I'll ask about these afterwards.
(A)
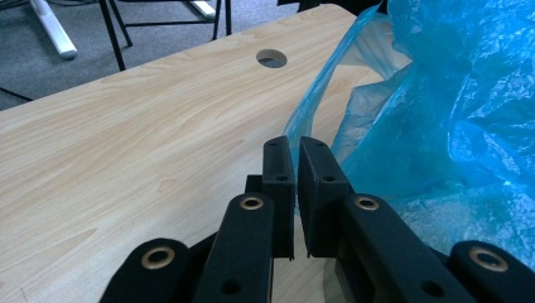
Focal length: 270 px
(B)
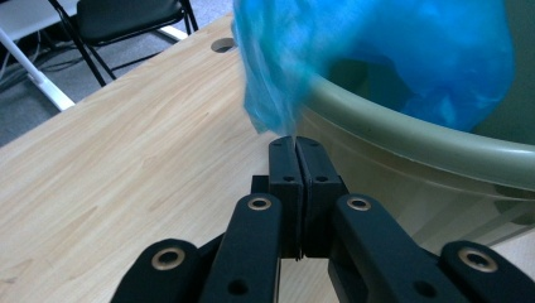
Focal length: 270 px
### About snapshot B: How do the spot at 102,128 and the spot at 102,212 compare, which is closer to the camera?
the spot at 102,212

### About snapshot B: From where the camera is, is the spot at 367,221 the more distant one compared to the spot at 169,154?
no

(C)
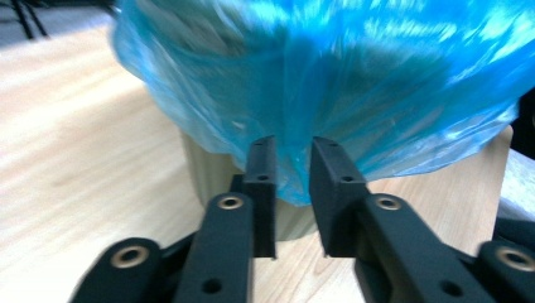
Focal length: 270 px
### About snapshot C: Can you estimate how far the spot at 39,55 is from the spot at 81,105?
around 12.6cm

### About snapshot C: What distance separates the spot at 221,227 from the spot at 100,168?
around 25.5cm

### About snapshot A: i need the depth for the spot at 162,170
around 29.7cm

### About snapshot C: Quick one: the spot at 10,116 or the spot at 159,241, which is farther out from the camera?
the spot at 10,116

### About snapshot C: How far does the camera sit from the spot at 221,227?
around 6.3cm

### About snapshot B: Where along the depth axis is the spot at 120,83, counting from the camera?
around 44.5cm

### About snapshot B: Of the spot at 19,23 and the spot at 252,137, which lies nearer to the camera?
the spot at 252,137

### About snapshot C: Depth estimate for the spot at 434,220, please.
around 29.0cm

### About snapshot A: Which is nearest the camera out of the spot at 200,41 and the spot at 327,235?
the spot at 327,235

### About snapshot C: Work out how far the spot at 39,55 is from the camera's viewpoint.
around 36.5cm

